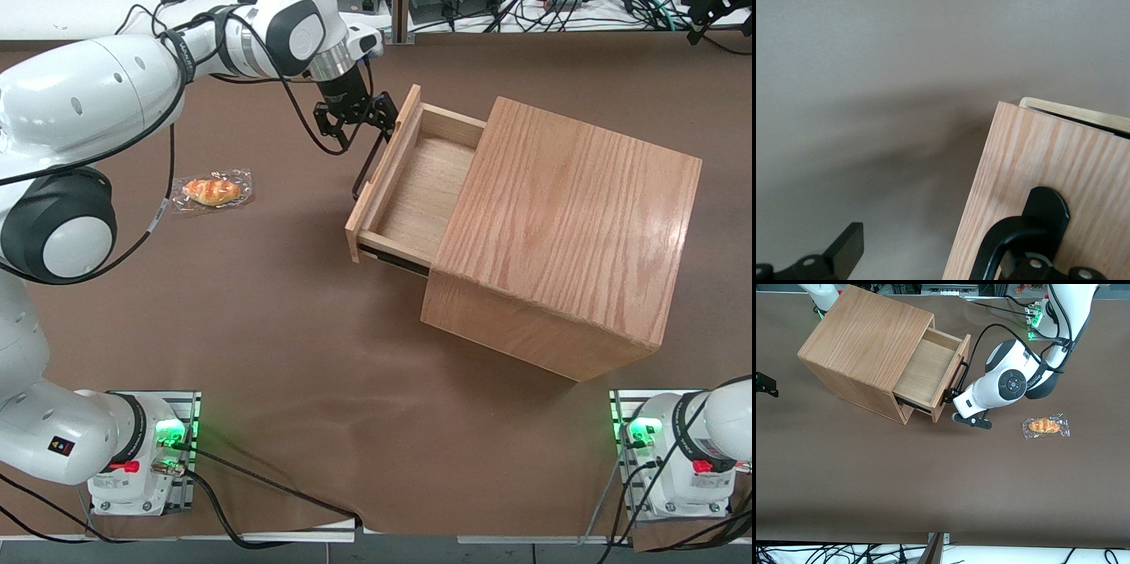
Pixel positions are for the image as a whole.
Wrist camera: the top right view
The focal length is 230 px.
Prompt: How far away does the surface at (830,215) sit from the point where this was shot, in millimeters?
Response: 347 mm

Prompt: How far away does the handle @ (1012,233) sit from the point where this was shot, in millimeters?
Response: 129 mm

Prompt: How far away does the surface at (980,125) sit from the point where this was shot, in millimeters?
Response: 390 mm

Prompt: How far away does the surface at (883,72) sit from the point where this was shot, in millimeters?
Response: 309 mm

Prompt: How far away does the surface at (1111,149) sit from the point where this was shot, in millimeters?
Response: 117 mm

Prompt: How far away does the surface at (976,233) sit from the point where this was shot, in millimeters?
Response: 200 mm

